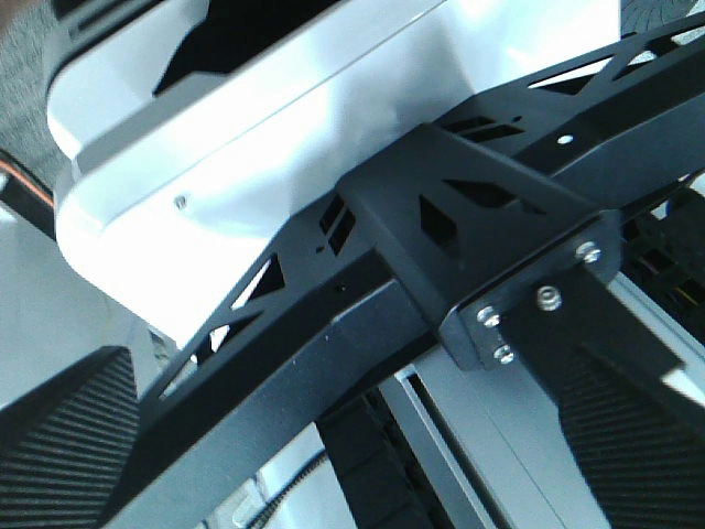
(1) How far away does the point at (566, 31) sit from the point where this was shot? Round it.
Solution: 42 cm
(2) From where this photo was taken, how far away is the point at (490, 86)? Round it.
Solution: 42 cm
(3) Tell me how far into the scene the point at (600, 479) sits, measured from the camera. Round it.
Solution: 11 cm
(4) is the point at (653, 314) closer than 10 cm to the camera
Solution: no
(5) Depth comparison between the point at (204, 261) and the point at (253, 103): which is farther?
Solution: the point at (204, 261)
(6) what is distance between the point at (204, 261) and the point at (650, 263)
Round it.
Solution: 31 cm
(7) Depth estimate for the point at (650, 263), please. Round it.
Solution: 35 cm
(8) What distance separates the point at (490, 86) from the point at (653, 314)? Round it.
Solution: 20 cm
